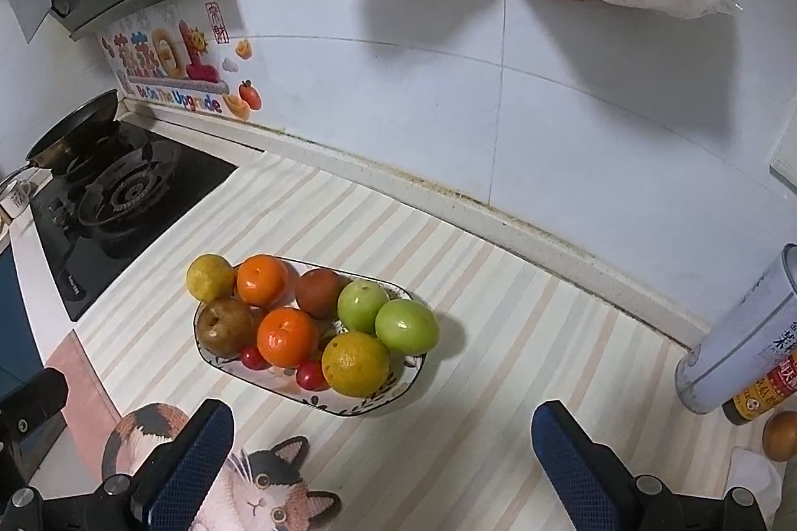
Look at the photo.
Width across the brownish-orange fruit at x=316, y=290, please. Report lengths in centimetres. 4.6 cm
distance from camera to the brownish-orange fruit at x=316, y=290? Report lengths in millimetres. 389 mm
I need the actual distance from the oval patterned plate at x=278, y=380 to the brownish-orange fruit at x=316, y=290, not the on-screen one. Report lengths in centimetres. 10.1 cm
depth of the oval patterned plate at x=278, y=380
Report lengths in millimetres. 382 mm
